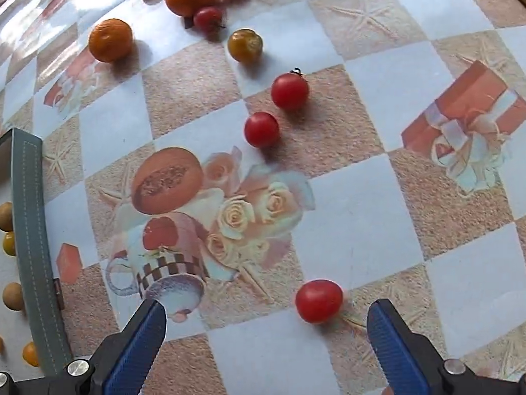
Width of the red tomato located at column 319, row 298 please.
About 2.3 cm.
